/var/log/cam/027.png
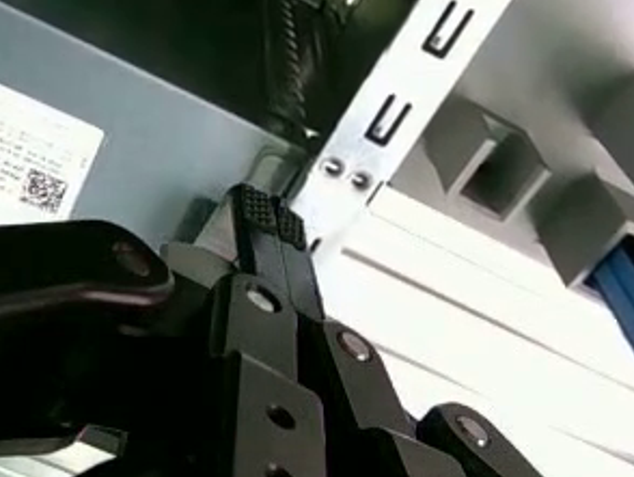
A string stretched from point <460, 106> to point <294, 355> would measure 26.7 cm.
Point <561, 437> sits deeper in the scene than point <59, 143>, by 27.1 cm.
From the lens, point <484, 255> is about 41.4 cm away.
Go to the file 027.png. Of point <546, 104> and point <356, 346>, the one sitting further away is point <546, 104>.
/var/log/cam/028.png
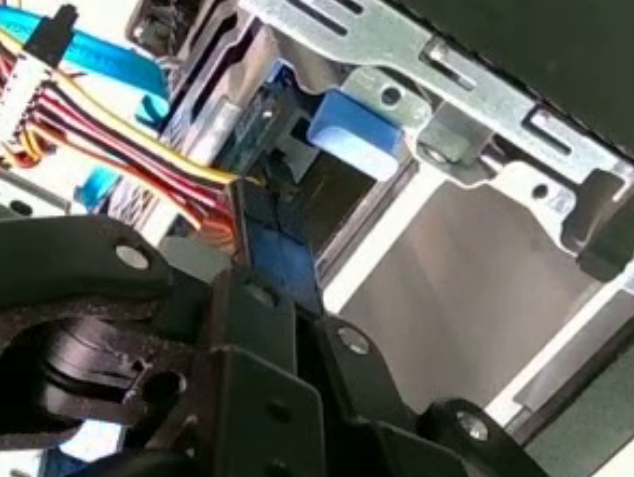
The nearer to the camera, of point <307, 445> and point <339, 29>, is point <307, 445>.
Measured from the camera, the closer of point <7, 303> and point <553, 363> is point <7, 303>.
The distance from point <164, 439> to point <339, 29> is 7.3 cm.
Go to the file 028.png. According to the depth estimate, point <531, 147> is 15.4 cm from the camera.
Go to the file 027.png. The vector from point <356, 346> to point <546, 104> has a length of 26.7 cm.
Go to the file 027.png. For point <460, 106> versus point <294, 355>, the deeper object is point <460, 106>.
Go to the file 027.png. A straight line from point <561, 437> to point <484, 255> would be 12.7 cm long.
